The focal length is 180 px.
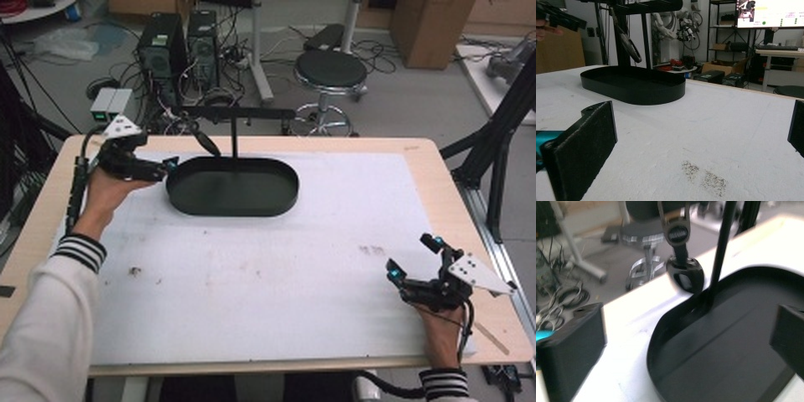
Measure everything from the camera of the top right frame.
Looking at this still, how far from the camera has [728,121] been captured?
27.7 centimetres

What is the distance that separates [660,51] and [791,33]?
6.324 feet

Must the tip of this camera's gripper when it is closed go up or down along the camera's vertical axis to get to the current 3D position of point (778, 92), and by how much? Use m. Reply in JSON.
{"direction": "up", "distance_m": 0.053}

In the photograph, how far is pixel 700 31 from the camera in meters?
3.082

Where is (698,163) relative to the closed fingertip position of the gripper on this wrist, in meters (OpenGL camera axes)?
(0.014, -0.058, -0.079)

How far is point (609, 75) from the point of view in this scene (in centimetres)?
56.5

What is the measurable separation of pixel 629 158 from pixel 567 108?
0.676ft

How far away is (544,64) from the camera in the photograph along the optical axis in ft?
4.064

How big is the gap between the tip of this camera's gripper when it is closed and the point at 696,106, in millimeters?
229

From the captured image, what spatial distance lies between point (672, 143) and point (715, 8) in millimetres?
3196

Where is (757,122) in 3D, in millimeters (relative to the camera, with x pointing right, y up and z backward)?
(135, -34, -272)

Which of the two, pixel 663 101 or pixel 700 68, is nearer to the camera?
pixel 663 101

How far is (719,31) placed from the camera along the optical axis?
3.091 meters

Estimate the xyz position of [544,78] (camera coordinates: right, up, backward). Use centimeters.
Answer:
(-37.9, 6.7, -57.1)

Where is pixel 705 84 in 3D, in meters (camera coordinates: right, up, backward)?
(0.096, 0.044, -0.484)

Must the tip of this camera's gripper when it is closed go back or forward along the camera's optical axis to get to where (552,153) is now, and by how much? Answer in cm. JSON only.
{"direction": "back", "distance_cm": 5.8}

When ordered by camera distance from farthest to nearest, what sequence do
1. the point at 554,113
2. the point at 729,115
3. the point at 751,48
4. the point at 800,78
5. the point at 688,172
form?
the point at 751,48, the point at 800,78, the point at 554,113, the point at 729,115, the point at 688,172

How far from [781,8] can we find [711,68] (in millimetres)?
1310

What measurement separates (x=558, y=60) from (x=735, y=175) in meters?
1.443

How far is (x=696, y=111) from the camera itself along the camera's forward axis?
1.046ft

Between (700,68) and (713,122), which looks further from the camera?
(700,68)

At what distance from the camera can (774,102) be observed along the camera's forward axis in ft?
1.132

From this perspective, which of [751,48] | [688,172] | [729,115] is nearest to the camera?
[688,172]

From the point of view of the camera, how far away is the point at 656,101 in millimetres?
347

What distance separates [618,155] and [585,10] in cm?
167.6

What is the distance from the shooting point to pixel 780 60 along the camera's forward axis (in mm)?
2378

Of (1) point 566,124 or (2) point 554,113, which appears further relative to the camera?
(2) point 554,113
